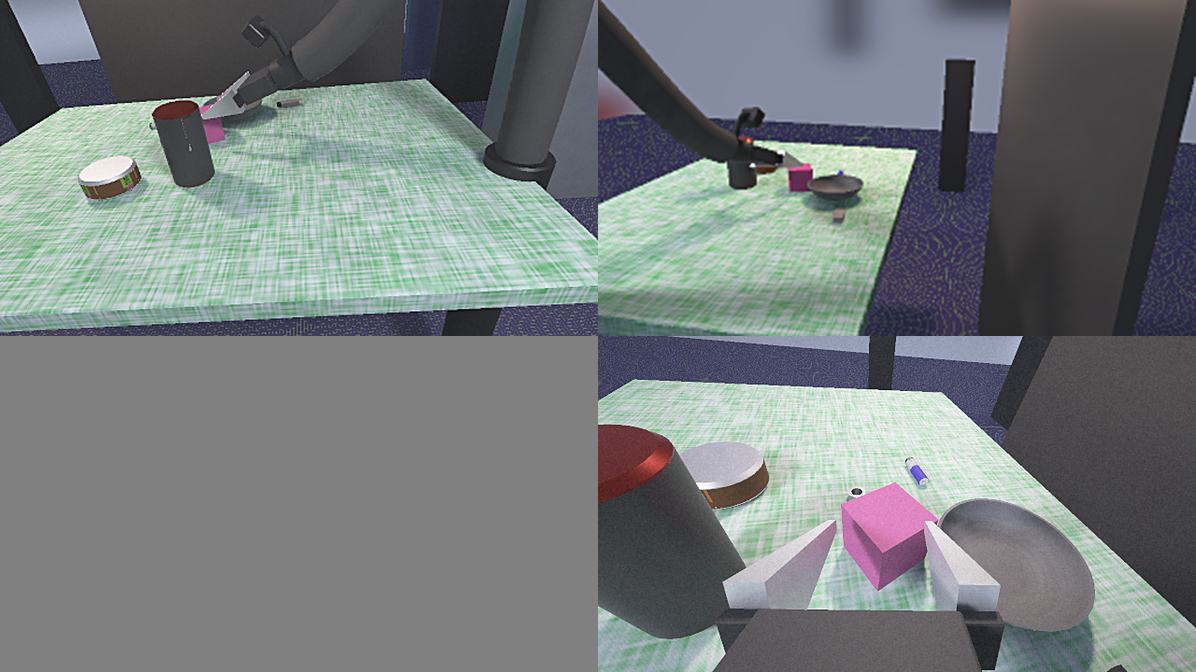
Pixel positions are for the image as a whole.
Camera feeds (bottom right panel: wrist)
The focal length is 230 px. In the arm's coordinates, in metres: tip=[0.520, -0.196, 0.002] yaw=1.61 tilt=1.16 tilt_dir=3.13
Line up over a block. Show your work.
Block: at (885, 533)
Going straight down, the gripper lands at: (879, 534)
Offset right in the image ≈ 0.004 m
Offset up in the image ≈ 0.001 m
Image right, in the arm's axes = (cos(yaw), sin(yaw)) = (cos(1.61), sin(1.61)) = (-0.039, 0.999)
Image up, in the arm's axes = (-sin(yaw), cos(yaw)) = (-0.999, -0.039)
Move = offset right · image right + offset up · image up = 0.004 · (-0.039, 0.999) + 0.001 · (-0.999, -0.039) = (-0.001, 0.004) m
Target = tip + move = (0.520, -0.196) + (-0.001, 0.004) = (0.519, -0.192) m
Length of the move = √((-0.001)² + 0.004²) = 0.004 m
Lined up before the move (within 0.02 m)? 0.004 < 0.02, so yes
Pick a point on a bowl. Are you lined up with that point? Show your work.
Bowl: at (1024, 563)
Going straight down, the gripper lands at: (879, 534)
Offset right in the image ≈ 0.147 m
Offset up in the image ≈ 0.020 m, after correcting for the viewing angle (in raw pixels, the point is below the landing spot)
Image right, in the arm's axes = (cos(yaw), sin(yaw)) = (cos(1.61), sin(1.61)) = (-0.039, 0.999)
Image up, in the arm's axes = (-sin(yaw), cos(yaw)) = (-0.999, -0.039)
Move = offset right · image right + offset up · image up = 0.147 · (-0.039, 0.999) + 0.020 · (-0.999, -0.039) = (-0.026, 0.146) m
Target = tip + move = (0.520, -0.196) + (-0.026, 0.146) = (0.494, -0.050) m
Length of the move = √((-0.026)² + 0.146²) = 0.148 m
Lined up (within 0.02 m)? 0.148 ≥ 0.02, so no
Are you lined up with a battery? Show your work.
Battery: at (916, 471)
Going straight down, the gripper lands at: (879, 534)
Offset right in the image ≈ 0.045 m
Offset up in the image ≈ 0.146 m
Image right, in the arm's axes = (cos(yaw), sin(yaw)) = (cos(1.61), sin(1.61)) = (-0.039, 0.999)
Image up, in the arm's axes = (-sin(yaw), cos(yaw)) = (-0.999, -0.039)
Move = offset right · image right + offset up · image up = 0.045 · (-0.039, 0.999) + 0.146 · (-0.999, -0.039) = (-0.148, 0.039) m
Target = tip + move = (0.520, -0.196) + (-0.148, 0.039) = (0.372, -0.157) m
Length of the move = √((-0.148)² + 0.039²) = 0.153 m
Lined up (within 0.02 m)? 0.153 ≥ 0.02, so no
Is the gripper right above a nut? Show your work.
Nut: at (856, 492)
Going straight down, the gripper lands at: (879, 534)
Offset right in the image ≈ -0.030 m
Offset up in the image ≈ 0.104 m
Image right, in the arm's axes = (cos(yaw), sin(yaw)) = (cos(1.61), sin(1.61)) = (-0.039, 0.999)
Image up, in the arm's axes = (-sin(yaw), cos(yaw)) = (-0.999, -0.039)
Move = offset right · image right + offset up · image up = -0.030 · (-0.039, 0.999) + 0.104 · (-0.999, -0.039) = (-0.103, -0.034) m
Target = tip + move = (0.520, -0.196) + (-0.103, -0.034) = (0.417, -0.230) m
Length of the move = √((-0.103)² + (-0.034)²) = 0.108 m
Lined up (within 0.02 m)? 0.108 ≥ 0.02, so no
